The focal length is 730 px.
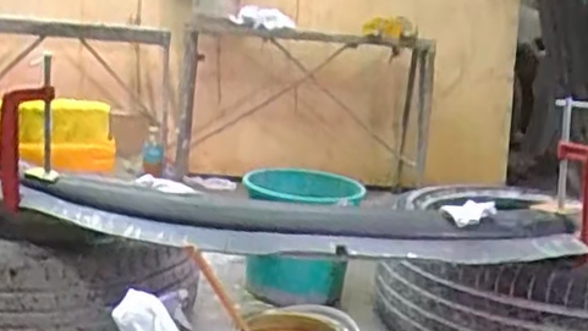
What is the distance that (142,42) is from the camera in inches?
89.76

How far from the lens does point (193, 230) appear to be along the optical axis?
112.6 centimetres

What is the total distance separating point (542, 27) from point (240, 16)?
0.925 metres

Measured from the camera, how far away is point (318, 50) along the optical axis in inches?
87.64

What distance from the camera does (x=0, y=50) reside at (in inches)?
95.69

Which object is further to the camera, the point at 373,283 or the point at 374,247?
the point at 373,283

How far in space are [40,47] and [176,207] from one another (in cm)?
139.9

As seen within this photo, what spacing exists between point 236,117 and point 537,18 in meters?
1.004

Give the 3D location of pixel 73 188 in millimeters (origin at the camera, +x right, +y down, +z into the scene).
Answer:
(-365, 39, 1217)

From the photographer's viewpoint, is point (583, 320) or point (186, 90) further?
point (186, 90)

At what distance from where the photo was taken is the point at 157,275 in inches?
51.01

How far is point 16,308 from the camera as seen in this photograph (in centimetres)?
113.8

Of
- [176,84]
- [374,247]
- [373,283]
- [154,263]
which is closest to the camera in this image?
[374,247]

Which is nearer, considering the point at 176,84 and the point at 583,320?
the point at 583,320

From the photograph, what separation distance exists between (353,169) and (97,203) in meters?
1.539

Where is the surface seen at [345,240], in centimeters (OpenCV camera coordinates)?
(7.9, 11.5, 112.1)

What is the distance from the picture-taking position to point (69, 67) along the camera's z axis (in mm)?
2398

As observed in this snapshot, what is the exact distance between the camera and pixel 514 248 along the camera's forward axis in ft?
3.795

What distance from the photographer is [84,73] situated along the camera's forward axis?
2.396 meters

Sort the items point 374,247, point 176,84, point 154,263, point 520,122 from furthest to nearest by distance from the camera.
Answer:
point 520,122, point 176,84, point 154,263, point 374,247

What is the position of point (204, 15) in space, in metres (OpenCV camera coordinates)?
(-0.274, -0.462, 2.254)

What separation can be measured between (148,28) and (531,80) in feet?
4.323

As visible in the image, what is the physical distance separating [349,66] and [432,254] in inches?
49.77
